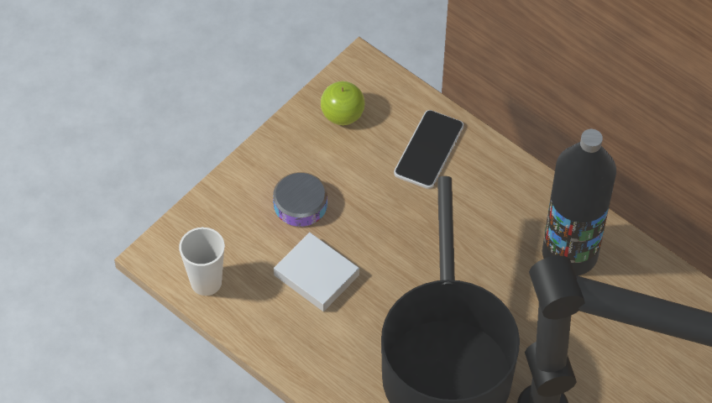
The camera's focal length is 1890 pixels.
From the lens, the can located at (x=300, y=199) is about 9.7 ft away.
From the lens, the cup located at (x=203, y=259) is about 9.5 ft away.
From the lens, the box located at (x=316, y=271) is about 9.5 ft away.
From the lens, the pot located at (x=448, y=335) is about 9.4 ft away.
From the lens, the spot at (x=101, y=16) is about 13.2 ft away.
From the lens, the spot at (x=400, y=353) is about 9.3 ft away.
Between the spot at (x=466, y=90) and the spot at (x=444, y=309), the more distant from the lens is the spot at (x=466, y=90).
